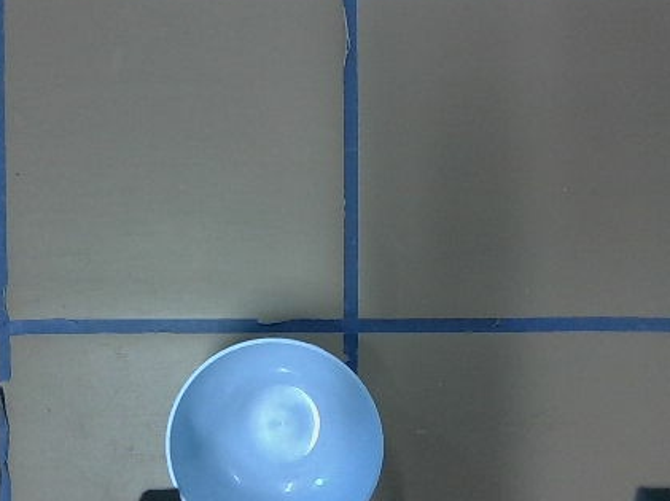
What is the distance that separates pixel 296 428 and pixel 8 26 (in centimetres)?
34.3

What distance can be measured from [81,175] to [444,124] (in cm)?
25.4

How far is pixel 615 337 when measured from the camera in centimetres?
51.3

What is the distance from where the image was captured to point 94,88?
0.510m

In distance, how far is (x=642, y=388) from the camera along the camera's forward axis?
514 millimetres

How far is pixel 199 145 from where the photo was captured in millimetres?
511

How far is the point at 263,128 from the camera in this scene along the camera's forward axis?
511mm

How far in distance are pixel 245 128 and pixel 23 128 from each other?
6.10 inches

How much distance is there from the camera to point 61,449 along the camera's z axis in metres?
0.519

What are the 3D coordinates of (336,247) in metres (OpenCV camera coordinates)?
(0.001, -0.002, 0.514)

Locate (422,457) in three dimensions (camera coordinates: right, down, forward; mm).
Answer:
(62, 146, 519)

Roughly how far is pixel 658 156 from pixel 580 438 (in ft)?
0.663

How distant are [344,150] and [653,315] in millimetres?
242

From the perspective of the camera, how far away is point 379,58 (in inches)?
20.05

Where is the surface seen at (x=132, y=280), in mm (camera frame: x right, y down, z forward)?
(-142, 21, 515)

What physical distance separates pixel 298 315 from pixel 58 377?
0.175 meters

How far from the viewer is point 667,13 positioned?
0.508 m

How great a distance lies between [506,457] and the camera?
0.518 metres
